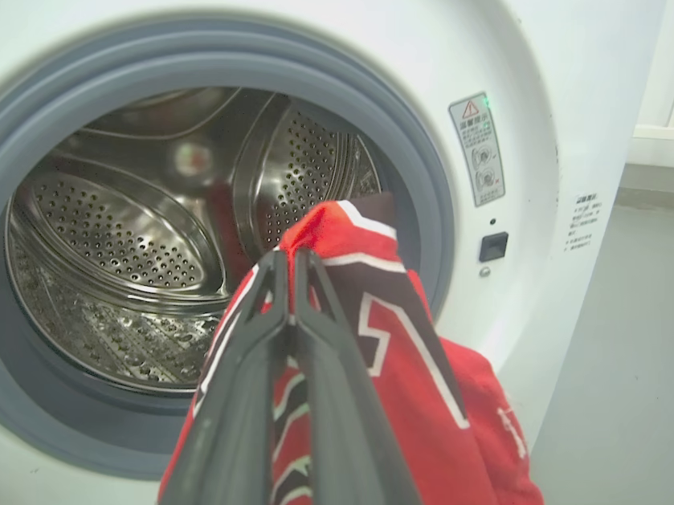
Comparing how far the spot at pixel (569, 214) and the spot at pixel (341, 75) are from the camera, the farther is the spot at pixel (569, 214).
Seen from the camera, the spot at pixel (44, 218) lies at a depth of 545mm.
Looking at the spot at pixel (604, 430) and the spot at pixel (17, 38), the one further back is the spot at pixel (604, 430).
